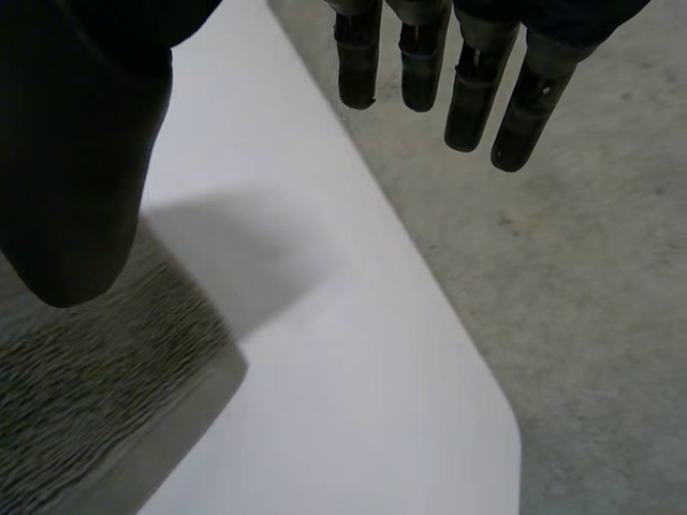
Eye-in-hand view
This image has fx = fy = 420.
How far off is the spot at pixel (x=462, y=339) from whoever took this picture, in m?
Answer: 0.501
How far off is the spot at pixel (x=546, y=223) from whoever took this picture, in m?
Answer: 0.464
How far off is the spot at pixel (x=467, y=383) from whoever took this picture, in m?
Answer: 0.454
